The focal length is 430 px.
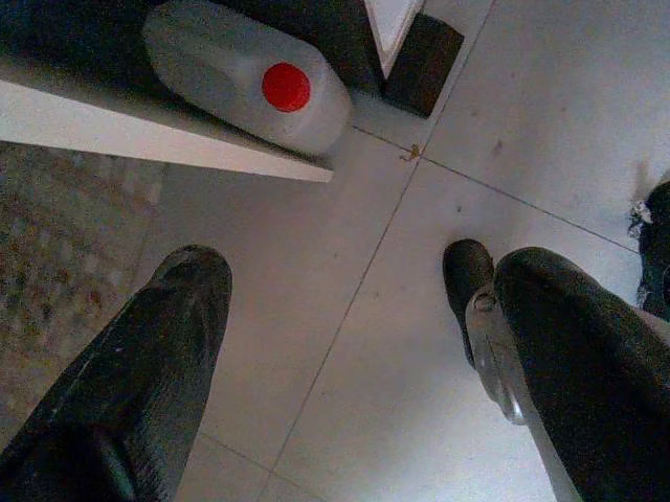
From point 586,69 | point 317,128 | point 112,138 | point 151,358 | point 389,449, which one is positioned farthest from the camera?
point 389,449

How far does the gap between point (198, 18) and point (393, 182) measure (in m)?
0.343

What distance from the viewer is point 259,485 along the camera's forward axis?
0.740 meters

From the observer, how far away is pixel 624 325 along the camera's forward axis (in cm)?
6.7

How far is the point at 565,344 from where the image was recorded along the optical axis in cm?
7.5

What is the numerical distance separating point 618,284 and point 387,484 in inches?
18.47

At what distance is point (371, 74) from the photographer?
1.558 feet

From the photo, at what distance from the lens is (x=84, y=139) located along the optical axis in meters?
0.178

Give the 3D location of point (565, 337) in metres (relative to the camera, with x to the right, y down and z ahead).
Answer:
(0.040, 0.016, 0.075)

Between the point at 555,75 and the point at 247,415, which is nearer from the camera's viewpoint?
the point at 555,75

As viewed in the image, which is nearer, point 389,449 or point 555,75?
point 555,75

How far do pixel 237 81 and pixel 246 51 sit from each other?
26 millimetres

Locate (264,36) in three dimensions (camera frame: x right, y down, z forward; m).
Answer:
(-0.066, -0.187, 0.375)

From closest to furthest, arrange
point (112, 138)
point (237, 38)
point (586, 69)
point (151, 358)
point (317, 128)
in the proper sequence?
point (151, 358) → point (112, 138) → point (237, 38) → point (317, 128) → point (586, 69)

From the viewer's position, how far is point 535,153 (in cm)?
58.3

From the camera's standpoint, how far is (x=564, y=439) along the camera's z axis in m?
0.073

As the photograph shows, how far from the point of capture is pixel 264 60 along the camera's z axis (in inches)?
14.84

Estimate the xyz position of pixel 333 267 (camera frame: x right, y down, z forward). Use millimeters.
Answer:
(-8, 31, 658)

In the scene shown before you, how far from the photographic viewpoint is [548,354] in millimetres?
80

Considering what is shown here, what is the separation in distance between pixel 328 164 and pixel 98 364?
0.592 m

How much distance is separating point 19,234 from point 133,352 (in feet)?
2.957

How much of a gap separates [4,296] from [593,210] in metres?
1.013

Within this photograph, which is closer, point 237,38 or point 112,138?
point 112,138
